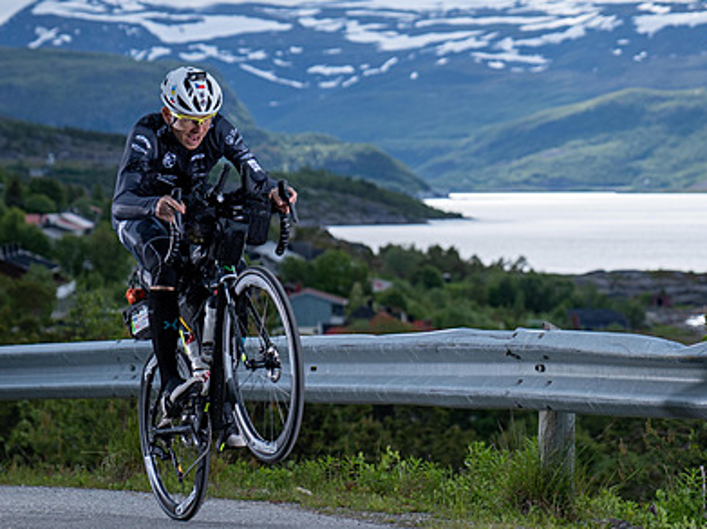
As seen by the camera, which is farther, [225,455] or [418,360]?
[225,455]

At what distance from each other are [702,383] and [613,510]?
1.10 metres

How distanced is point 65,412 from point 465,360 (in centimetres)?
3871

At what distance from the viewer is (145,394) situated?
8.15 meters

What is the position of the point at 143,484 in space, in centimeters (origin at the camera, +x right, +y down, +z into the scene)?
(-133, 140, 925)

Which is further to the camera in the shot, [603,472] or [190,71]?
[603,472]

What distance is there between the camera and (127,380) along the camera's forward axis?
919 centimetres

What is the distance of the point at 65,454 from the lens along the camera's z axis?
12.8 meters

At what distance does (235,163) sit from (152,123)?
0.46 meters

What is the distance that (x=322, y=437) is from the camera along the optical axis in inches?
893

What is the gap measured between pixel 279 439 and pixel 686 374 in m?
1.99

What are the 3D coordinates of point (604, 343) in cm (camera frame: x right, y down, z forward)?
(126, 40, 719)

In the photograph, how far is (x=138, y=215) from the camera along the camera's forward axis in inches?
279

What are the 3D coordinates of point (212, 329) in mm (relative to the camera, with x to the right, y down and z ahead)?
(-692, 320, 7121)

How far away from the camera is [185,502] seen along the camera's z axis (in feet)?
24.7

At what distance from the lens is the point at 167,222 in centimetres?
709

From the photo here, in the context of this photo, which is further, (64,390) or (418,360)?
(64,390)

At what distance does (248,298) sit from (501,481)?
1.84 meters

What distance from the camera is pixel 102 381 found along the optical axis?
9.32 metres

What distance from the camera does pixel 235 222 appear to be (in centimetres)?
707

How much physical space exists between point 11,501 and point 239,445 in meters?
2.04
